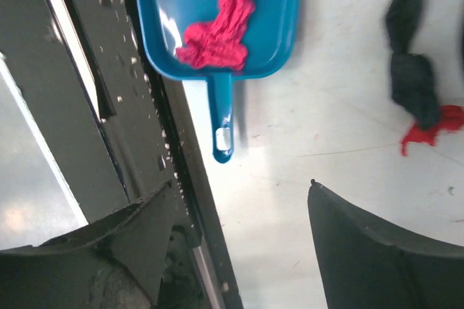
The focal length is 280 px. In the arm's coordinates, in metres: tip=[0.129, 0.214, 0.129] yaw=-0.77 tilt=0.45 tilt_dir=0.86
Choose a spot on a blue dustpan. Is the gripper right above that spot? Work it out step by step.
Blue dustpan: pixel (167, 15)
Going straight down, the gripper lands at: (246, 115)
Gap right in the picture ≈ -0.064 m
Gap up in the picture ≈ 0.085 m
Picture right, in the arm's axes = (cos(yaw), sin(yaw)) = (cos(-0.77), sin(-0.77)) = (0.718, -0.696)
Picture up, in the arm's axes = (-sin(yaw), cos(yaw)) = (0.696, 0.718)
Move = gap right × picture right + gap up × picture up = -0.064 × (0.718, -0.696) + 0.085 × (0.696, 0.718) = (0.013, 0.106) m
New position = tip + move = (0.129, 0.214) + (0.013, 0.106) = (0.142, 0.320) m
Length of the move = √(0.013² + 0.106²) = 0.107 m
Lined up (within 0.02 m)? 0.107 ≥ 0.02, so no
